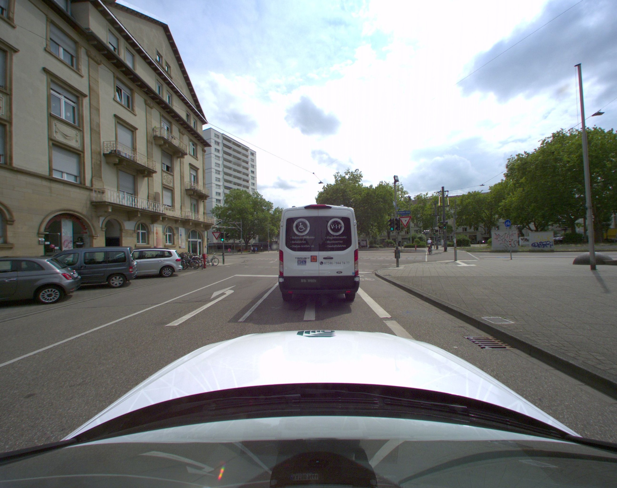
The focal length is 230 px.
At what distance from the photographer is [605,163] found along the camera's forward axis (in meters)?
36.1

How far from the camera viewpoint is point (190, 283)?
1073 cm

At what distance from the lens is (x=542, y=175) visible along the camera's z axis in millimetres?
44985

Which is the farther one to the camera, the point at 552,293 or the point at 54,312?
the point at 54,312

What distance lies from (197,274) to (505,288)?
15.4 meters

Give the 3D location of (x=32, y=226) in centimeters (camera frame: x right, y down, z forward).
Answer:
(-1454, -83, 1200)

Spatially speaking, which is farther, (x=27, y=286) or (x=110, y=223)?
(x=110, y=223)

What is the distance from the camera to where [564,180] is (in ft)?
132

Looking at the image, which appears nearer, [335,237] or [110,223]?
[335,237]

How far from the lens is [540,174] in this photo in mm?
43408

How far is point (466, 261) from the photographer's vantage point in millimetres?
16673

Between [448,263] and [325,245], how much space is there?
13075mm

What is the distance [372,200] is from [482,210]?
4007cm

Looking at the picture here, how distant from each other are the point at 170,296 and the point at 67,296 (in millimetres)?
3969

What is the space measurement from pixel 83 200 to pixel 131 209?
9.49ft

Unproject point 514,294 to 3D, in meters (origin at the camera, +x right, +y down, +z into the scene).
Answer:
(5.05, 1.28, 5.79)

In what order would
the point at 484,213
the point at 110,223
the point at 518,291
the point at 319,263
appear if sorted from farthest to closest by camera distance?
1. the point at 484,213
2. the point at 110,223
3. the point at 518,291
4. the point at 319,263

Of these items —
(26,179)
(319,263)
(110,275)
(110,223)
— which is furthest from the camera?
(110,223)

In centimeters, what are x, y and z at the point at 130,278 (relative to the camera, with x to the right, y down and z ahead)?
(-814, 157, 1030)

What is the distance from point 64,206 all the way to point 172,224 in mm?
10316

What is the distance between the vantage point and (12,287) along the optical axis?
274 inches

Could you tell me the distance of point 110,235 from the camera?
57.3 feet

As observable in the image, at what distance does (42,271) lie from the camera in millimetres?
7366
